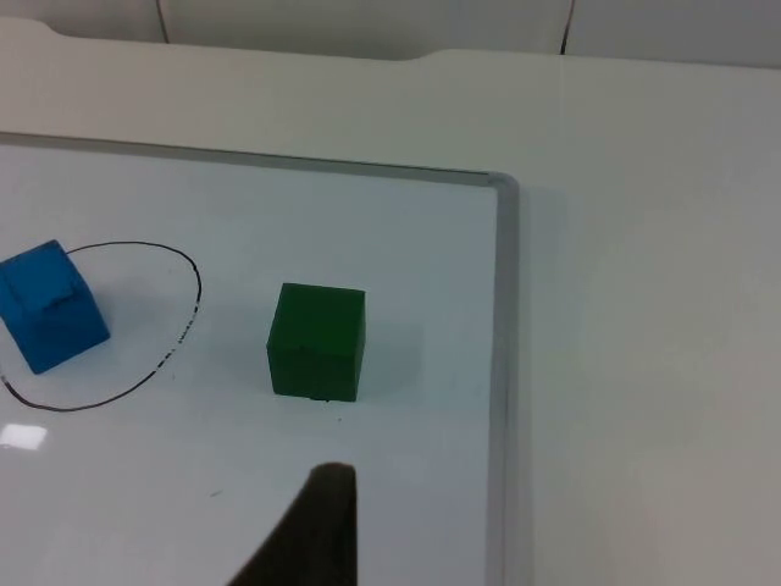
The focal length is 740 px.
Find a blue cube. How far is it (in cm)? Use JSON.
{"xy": [53, 318], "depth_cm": 42.8}
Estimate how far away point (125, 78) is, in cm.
67.6
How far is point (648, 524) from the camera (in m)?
0.40
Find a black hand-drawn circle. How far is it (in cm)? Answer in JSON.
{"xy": [66, 409], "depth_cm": 44.0}
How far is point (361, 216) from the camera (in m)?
0.55
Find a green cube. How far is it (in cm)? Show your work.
Location: (319, 329)
Edge pixels: (310, 399), (321, 287)
Apparent size = √((321 - 310)² + (399 - 287)²) = 113 px
Real size ≈ 6.7 cm
Distance from the camera = focal length × real size / apparent size = 740 × 6.7 / 113 = 43.9 cm
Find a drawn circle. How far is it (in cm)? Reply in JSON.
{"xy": [134, 310], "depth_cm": 49.0}
